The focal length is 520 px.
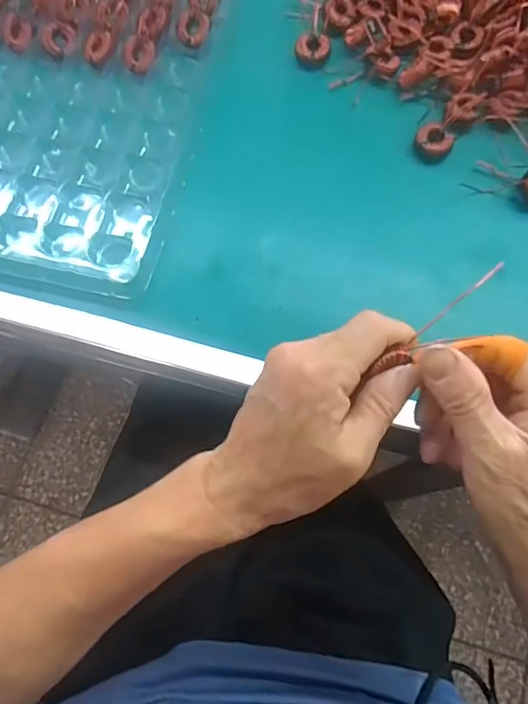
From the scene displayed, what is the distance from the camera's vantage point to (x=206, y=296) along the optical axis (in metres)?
0.349

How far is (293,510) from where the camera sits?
0.833 ft

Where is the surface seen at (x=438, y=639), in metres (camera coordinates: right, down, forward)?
(0.135, 0.222, 0.404)

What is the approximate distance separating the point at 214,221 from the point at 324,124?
0.391 feet

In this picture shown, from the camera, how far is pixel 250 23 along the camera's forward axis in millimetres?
408

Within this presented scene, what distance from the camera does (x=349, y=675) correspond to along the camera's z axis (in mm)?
355

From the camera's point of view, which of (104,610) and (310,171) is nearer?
(104,610)

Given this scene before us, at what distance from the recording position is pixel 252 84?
397mm

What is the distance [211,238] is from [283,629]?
284 mm

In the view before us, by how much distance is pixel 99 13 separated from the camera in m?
0.408

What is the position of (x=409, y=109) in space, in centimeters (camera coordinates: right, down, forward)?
(11.2, -18.7, 39.7)

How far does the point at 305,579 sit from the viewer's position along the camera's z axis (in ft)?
1.271

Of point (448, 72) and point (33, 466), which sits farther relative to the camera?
point (33, 466)

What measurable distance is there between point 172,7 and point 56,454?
85.3cm

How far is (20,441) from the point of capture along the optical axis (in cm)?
102.0

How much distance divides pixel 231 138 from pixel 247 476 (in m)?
0.257

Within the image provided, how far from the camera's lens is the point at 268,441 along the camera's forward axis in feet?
0.799

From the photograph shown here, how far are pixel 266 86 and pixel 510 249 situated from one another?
22.0 cm

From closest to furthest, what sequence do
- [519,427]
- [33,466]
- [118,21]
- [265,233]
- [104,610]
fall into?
1. [519,427]
2. [104,610]
3. [265,233]
4. [118,21]
5. [33,466]

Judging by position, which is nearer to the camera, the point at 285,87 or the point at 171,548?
the point at 171,548

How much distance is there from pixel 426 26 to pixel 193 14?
185 millimetres

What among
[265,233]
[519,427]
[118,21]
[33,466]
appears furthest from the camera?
[33,466]

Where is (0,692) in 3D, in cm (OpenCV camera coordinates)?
(-13.2, 17.1, 26.1)
